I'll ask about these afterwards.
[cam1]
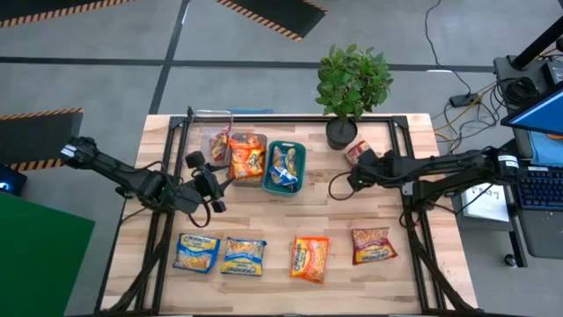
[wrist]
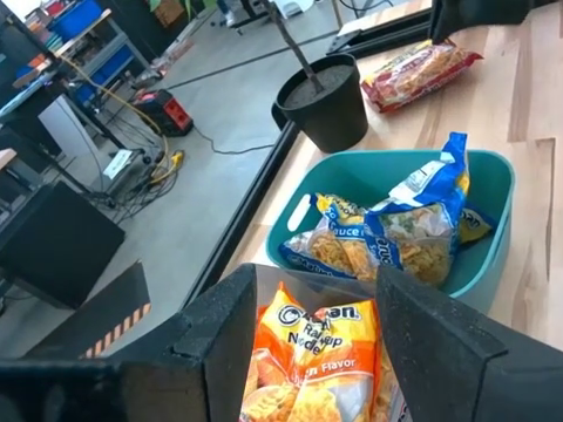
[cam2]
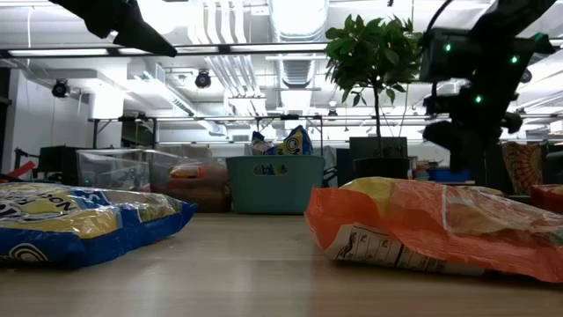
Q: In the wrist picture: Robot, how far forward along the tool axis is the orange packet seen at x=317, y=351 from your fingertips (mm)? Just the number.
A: 126
